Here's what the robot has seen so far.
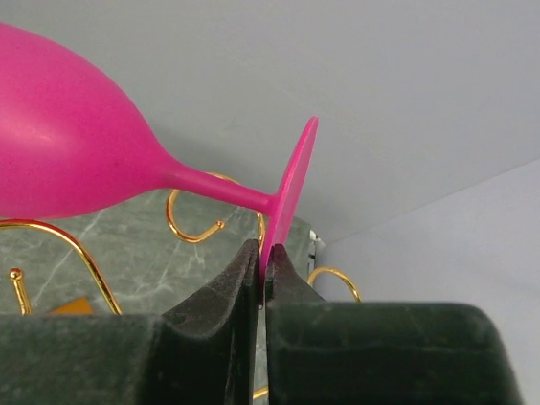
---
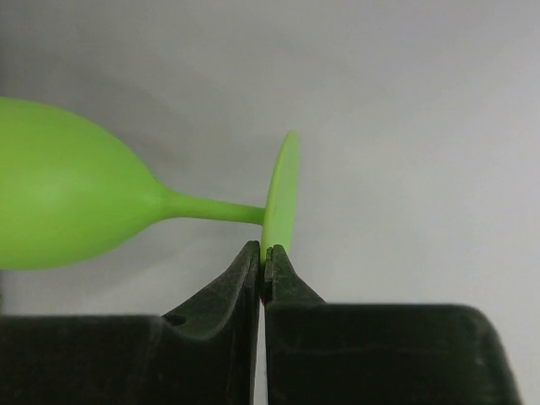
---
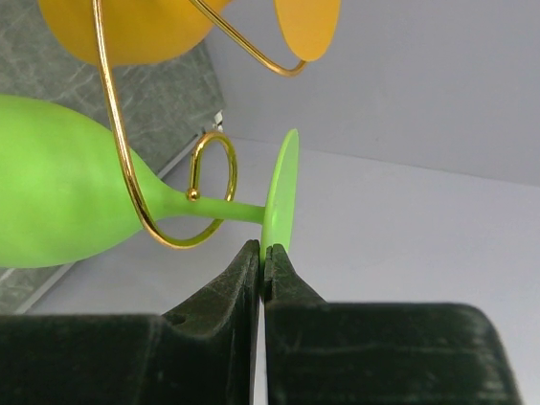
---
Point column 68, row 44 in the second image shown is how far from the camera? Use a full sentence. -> The estimated depth of point column 68, row 44 in the second image shown from the camera is 0.367 meters.
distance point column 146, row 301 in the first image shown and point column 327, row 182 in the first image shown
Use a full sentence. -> The vector from point column 146, row 301 in the first image shown to point column 327, row 182 in the first image shown has a length of 0.315 meters.
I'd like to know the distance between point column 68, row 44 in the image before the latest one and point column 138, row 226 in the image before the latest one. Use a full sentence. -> From point column 68, row 44 in the image before the latest one to point column 138, row 226 in the image before the latest one it is 0.289 meters.
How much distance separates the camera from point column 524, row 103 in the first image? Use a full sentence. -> Point column 524, row 103 in the first image sits 0.407 meters from the camera.
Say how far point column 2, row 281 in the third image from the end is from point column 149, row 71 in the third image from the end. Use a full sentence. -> The segment joining point column 2, row 281 in the third image from the end and point column 149, row 71 in the third image from the end has a length of 0.289 meters.
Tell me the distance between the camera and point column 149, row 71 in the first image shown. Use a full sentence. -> Relative to the camera, point column 149, row 71 in the first image shown sits at a depth of 0.453 meters.
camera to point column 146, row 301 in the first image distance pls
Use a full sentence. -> The distance from the camera to point column 146, row 301 in the first image comes out to 0.500 meters.
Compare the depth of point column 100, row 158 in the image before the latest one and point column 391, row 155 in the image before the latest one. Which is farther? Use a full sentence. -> Of point column 100, row 158 in the image before the latest one and point column 391, row 155 in the image before the latest one, the one with the larger depth is point column 391, row 155 in the image before the latest one.
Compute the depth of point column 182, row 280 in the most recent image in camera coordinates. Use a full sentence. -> The estimated depth of point column 182, row 280 in the most recent image from the camera is 0.473 meters.
